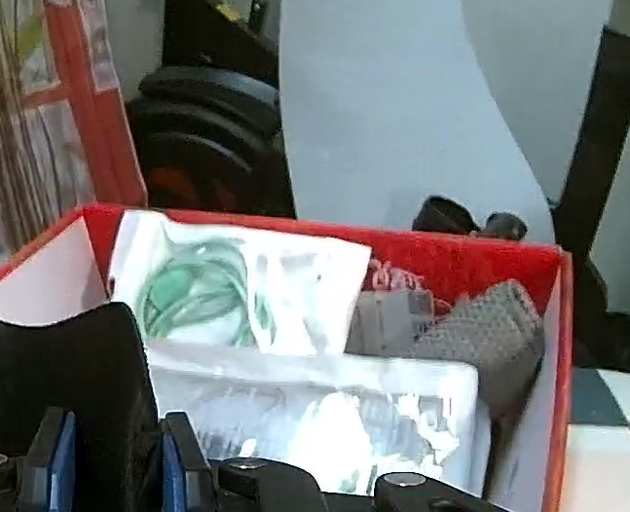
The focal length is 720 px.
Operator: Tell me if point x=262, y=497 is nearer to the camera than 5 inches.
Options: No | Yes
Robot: Yes
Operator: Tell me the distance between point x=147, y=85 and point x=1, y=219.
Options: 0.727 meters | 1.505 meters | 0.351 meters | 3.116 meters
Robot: 0.351 meters
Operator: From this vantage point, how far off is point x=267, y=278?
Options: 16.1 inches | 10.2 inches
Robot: 16.1 inches
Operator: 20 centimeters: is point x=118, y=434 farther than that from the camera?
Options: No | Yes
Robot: No
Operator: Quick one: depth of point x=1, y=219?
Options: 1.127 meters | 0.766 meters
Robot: 0.766 meters
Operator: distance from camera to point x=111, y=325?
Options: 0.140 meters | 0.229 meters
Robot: 0.140 meters
